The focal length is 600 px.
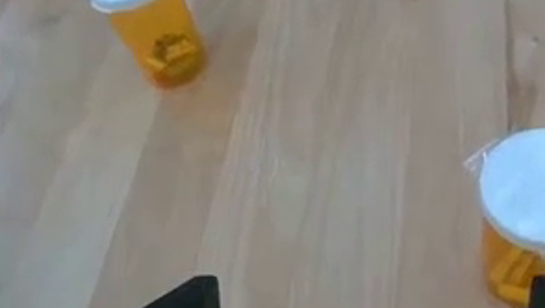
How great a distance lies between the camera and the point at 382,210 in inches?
10.64

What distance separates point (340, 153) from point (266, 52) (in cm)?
8.5

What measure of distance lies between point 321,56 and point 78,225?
0.509 feet

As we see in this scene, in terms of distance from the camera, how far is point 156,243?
0.29 meters

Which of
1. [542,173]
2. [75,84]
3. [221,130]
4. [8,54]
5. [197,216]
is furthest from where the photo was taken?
[8,54]

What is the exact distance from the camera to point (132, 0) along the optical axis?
29.7 cm

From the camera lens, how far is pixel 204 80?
0.34 m

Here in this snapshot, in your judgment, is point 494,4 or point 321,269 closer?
point 321,269

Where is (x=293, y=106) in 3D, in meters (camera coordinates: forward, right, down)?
(0.319, 0.012, -0.024)

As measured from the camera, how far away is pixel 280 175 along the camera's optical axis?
11.62 inches

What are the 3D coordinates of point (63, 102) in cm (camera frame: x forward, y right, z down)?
(36.2, -12.0, -2.9)

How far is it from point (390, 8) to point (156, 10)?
0.13 metres

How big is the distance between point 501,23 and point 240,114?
0.486ft

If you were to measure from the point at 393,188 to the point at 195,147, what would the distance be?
0.11m

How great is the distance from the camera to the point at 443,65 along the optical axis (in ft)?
1.02

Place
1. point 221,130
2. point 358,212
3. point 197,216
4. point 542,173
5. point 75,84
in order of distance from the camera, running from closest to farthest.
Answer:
point 542,173 → point 358,212 → point 197,216 → point 221,130 → point 75,84

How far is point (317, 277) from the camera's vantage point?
10.19 inches

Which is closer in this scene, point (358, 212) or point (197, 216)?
point (358, 212)

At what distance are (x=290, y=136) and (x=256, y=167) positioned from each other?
0.078 ft

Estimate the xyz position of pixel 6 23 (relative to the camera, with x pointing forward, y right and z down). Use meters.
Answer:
(0.421, -0.175, -0.086)

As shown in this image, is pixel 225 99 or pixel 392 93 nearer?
pixel 392 93

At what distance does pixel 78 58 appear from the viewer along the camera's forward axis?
1.254ft

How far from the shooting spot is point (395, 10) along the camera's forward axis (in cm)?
34.2
